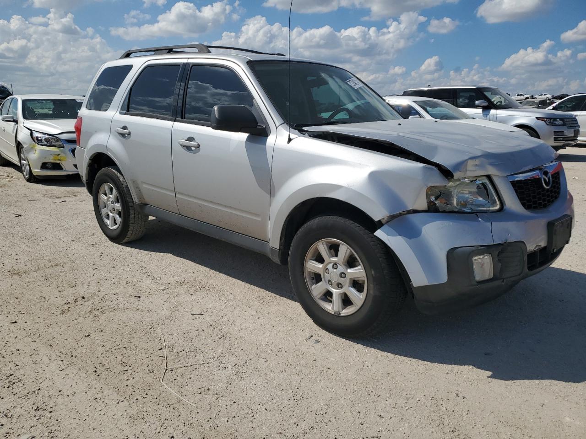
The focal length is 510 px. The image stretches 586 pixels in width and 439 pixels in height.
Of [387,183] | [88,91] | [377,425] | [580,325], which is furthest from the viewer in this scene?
[88,91]

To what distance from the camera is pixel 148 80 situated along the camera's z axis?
483cm

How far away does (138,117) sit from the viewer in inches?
188

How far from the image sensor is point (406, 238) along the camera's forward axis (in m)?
2.90

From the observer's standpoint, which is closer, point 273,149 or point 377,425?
point 377,425

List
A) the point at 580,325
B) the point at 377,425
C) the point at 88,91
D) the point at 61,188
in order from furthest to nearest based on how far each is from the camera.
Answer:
the point at 61,188, the point at 88,91, the point at 580,325, the point at 377,425

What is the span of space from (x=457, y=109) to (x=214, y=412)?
10.1 m

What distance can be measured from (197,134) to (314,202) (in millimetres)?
1280

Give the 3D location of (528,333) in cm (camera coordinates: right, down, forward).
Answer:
(160, 78, 345)

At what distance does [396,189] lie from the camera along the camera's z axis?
2.97 metres

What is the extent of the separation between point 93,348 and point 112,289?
104cm

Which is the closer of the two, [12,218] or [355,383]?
[355,383]

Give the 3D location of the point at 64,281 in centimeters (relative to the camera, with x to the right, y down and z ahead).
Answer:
(-200, 54, 444)

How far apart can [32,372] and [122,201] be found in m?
2.36

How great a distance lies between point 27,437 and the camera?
243 centimetres

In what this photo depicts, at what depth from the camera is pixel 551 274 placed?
4.50 m

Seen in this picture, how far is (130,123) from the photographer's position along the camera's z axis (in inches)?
189

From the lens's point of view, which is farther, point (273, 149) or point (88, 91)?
point (88, 91)

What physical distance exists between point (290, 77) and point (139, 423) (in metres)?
2.85

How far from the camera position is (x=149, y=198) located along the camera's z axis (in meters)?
4.83

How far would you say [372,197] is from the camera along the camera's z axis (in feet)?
9.87

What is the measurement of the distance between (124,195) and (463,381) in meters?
3.58

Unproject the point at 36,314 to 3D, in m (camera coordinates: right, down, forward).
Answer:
(-1.91, 0.71, 3.77)
